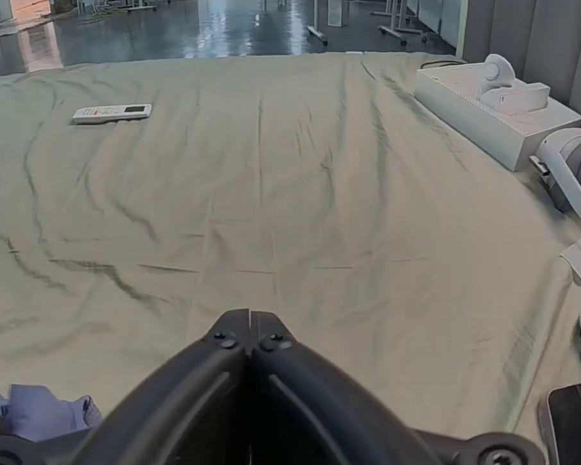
Has the spot at pixel (84, 328) got more than 30 inches of space between it and the camera? (Y/N)
=> N
How far is the spot at pixel (214, 389) from the spot at pixel (160, 285)? Reply in plain English.
=> Somewhere around 11.4 inches.
Is the gap between the camera and the spot at pixel (374, 159) smaller than 9 inches? (Y/N)
=> N
How big is the depth gap between the spot at pixel (536, 180) and the spot at pixel (160, 285)? Reply in plain English.
=> Close to 5.7 inches.
Need depth of the spot at pixel (214, 389) from the camera. Reply in plain English.
=> Close to 3.0 inches.
I want the one farther from the camera, the spot at pixel (551, 22) or the spot at pixel (521, 264). Reply in plain English.
=> The spot at pixel (551, 22) is deeper.
How far is it from the spot at pixel (374, 159) over to the spot at pixel (536, 180)? Reply in plain English.
=> Straight line: 10.4 inches.
